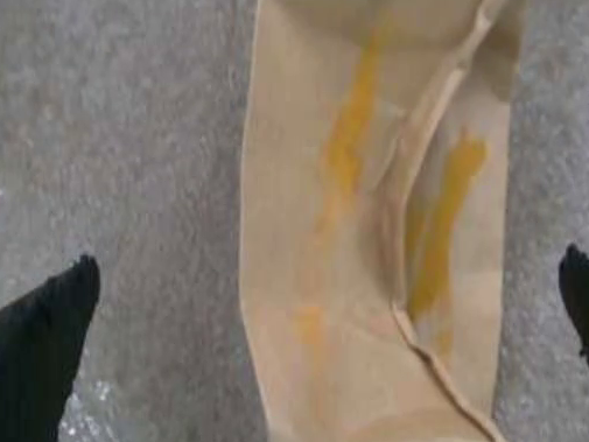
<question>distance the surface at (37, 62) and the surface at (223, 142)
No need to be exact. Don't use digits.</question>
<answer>nine centimetres</answer>
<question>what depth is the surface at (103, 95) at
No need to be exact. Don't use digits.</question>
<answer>twenty-five centimetres</answer>
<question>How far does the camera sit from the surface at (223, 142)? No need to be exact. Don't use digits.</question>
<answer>twenty-four centimetres</answer>
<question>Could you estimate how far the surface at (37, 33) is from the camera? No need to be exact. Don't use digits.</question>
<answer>twenty-five centimetres</answer>
